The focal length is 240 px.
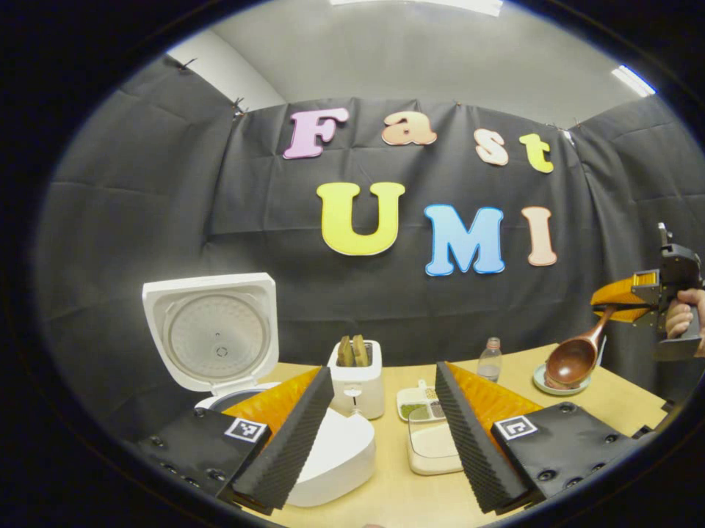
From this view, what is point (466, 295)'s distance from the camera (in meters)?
0.909

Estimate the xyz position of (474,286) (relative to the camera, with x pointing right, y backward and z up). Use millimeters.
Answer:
(522, -903, -109)

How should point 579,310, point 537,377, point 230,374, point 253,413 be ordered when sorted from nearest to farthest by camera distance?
point 253,413 → point 230,374 → point 537,377 → point 579,310

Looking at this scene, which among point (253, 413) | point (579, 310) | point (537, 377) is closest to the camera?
point (253, 413)

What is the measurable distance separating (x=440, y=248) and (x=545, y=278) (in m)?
0.590

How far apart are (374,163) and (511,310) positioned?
0.983 metres

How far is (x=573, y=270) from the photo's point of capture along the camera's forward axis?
2.683ft

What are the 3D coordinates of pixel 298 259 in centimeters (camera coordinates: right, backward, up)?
(-22.4, -95.1, 2.3)

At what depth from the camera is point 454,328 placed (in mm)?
922

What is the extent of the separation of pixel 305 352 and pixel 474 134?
142.7 cm

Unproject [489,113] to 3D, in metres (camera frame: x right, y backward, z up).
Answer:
(0.692, -0.841, 0.937)

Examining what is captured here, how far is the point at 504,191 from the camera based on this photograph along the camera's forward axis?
87.6cm

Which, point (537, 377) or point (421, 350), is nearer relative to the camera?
point (537, 377)

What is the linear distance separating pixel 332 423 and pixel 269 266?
759 mm

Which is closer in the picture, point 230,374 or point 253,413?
point 253,413

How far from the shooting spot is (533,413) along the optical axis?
0.052 m

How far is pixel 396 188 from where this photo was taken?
0.918 m

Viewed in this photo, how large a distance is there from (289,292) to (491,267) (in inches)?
34.66

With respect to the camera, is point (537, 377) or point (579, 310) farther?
point (579, 310)

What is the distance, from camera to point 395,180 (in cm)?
92.7

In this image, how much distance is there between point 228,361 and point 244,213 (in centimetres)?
76.9

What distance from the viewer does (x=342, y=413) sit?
1.666 feet

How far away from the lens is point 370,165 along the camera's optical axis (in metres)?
0.934
